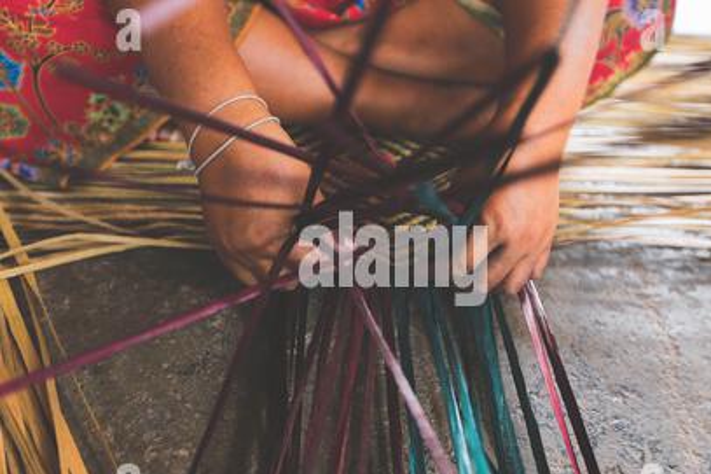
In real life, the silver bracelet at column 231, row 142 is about 6.0 centimeters long.
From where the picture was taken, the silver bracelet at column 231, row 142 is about 77.3 centimeters away.
